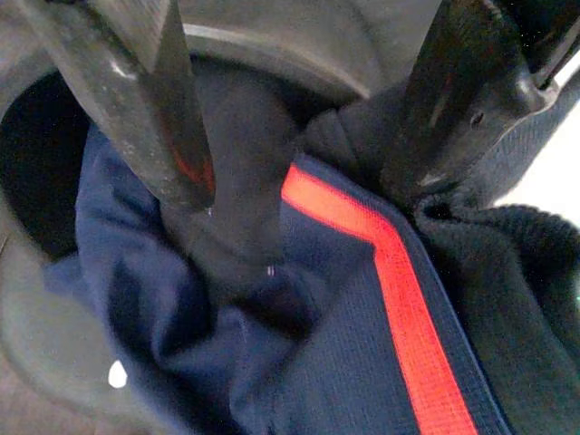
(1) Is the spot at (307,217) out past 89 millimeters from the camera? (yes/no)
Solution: yes
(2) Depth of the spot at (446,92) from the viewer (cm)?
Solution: About 6.5 centimeters from the camera.
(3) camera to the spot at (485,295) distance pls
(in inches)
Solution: Roughly 3.2 inches from the viewpoint.
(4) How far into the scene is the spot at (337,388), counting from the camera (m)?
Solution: Roughly 0.098 meters from the viewpoint.
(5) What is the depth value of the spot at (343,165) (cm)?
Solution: The depth is 11.6 centimeters.
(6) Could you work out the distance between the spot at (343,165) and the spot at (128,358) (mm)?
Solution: They're about 103 millimeters apart.
